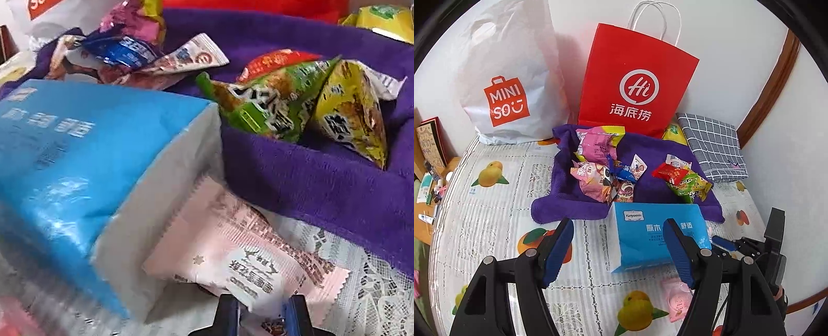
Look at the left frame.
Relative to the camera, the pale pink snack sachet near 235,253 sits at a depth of 5 inches.
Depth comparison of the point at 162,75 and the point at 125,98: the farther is the point at 162,75.
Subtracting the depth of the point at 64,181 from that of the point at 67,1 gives 10 inches.
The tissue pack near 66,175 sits 4 inches from the camera.
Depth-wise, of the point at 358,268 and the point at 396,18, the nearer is the point at 358,268.
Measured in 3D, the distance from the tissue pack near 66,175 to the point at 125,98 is 2 inches.
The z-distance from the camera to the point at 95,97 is 6 inches.
